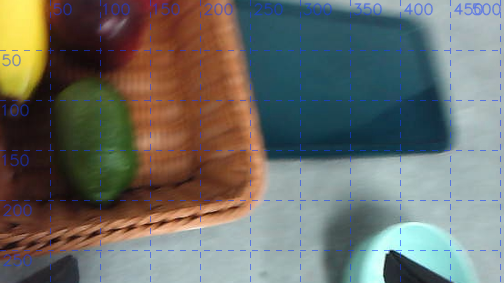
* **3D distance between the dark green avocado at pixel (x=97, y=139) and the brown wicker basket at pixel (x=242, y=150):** 0.098m
